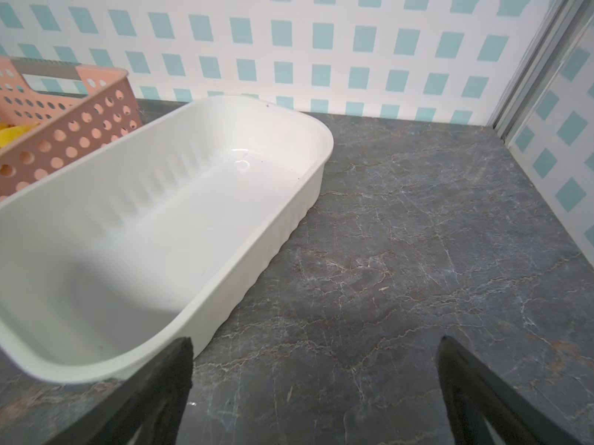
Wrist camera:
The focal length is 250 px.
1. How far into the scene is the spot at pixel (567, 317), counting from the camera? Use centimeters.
about 18.4 centimeters
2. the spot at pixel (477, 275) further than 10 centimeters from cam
yep
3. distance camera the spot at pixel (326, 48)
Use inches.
about 14.2 inches
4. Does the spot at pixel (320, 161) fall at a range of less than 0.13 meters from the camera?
nope
